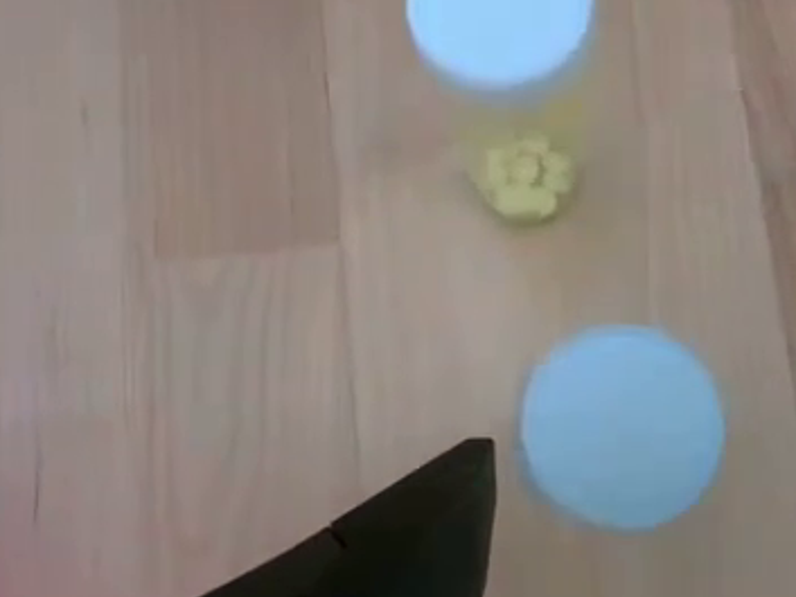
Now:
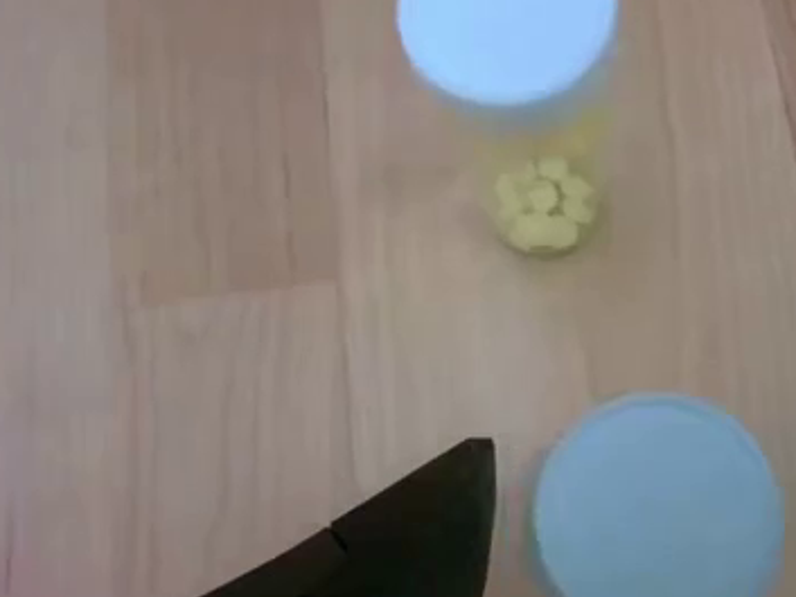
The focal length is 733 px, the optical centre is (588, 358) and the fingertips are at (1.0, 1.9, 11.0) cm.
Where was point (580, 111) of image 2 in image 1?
[561, 94]
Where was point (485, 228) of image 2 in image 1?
[474, 197]
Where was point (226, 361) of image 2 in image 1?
[236, 315]
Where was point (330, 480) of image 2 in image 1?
[332, 431]
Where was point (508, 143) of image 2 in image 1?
[497, 120]
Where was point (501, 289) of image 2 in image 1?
[487, 253]
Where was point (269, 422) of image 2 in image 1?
[277, 375]
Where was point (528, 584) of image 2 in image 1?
[525, 503]
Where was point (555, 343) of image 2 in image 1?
[536, 303]
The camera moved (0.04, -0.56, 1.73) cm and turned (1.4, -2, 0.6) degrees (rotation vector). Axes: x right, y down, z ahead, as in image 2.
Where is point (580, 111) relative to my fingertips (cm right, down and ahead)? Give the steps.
Same point in image 1: (561, 94)
Lens distortion: small
Corrected for the turn = (561, 94) rotated by (-1.4, 2, -0.6) degrees = (584, 114)
Parallax in x = 584 - 580 = 4 px, too small to triangulate
Estimated depth ≈ 9.2 cm
Right of the camera = (x - centre x) × depth / focal length = (580 - 588) × 9.2 / 733 = -0.1 cm
Down from the camera = (y - centre y) × depth / focal length = (111 - 358) × 9.2 / 733 = -3.1 cm
From the fingertips = (right, down, depth) - fingertips = (-0.1, -3.1, 9.2) - (1.0, 1.9, 11.0) = (-1.1, -5.0, -1.8) cm
If I closed now, would that point be between the fingertips? no
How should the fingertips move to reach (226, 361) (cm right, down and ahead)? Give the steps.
Same point in image 1: (236, 315)
Lens distortion: small
Corrected for the turn = (236, 315) rotated by (-1.4, 2, -0.6) degrees = (267, 337)
Parallax in x = 267 - 226 = 41 px
Pixels from centre = 267 - 588 = -321 px
Depth = (focal length × move right - pixels from centre × move ahead) / parallax = (733 × 0.04 - (-321) × 1.73) / 41 = (29.32 - (-555.33)) / 41 = 584.65 / 41 = 14.3 cm
Right of the camera = (x - centre x) × depth / focal length = (226 - 588) × 14.3 / 733 = -7.1 cm
Down from the camera = (y - centre y) × depth / focal length = (361 - 358) × 14.3 / 733 = 0.1 cm
From the fingertips = (right, down, depth) - fingertips = (-7.1, 0.1, 14.3) - (1.0, 1.9, 11.0) = (-8.1, -1.8, 3.3) cm
If I closed now, would that point be between the fingertips? no
